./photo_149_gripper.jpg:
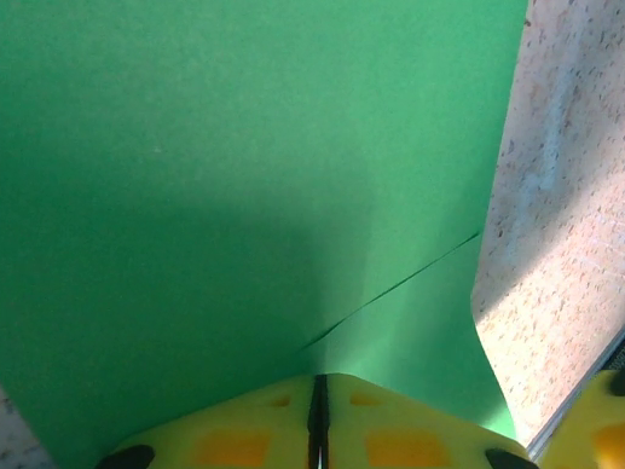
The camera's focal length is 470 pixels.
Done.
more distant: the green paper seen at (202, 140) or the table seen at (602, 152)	The table
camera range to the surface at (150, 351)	0.064 m
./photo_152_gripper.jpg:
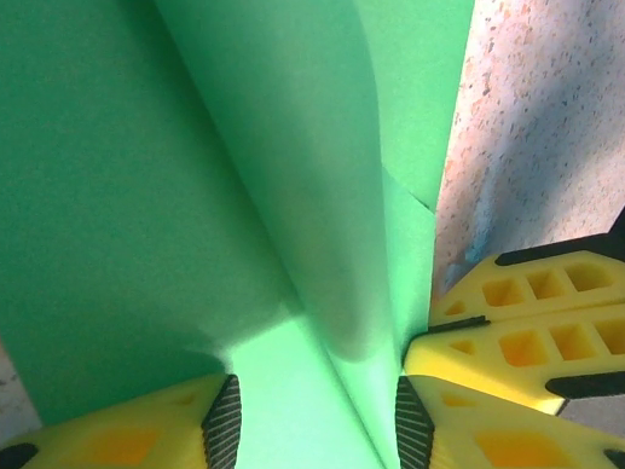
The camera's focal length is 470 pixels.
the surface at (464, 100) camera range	0.118 m
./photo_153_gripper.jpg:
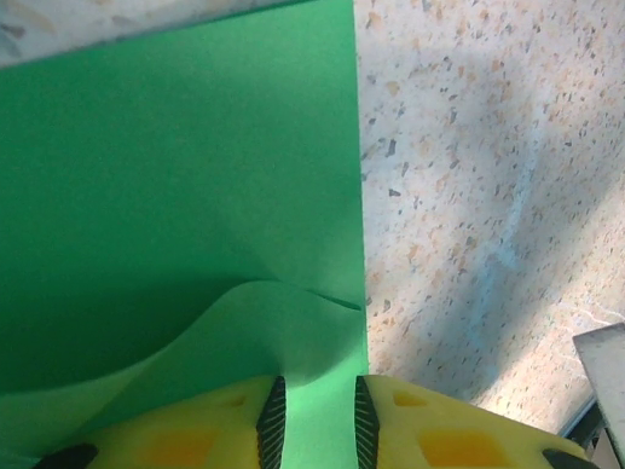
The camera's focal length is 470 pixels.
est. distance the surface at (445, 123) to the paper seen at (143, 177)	0.066 m
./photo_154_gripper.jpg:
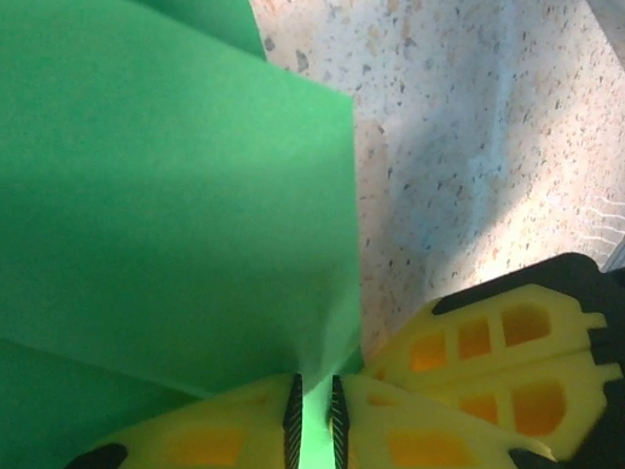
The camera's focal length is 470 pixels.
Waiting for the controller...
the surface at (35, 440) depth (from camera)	0.061 m
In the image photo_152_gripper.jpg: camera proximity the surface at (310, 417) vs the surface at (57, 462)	The surface at (57, 462)
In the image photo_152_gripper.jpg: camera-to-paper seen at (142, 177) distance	0.064 m
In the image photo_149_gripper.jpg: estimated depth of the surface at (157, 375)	0.066 m
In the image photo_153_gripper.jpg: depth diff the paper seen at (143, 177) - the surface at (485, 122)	-0.053 m
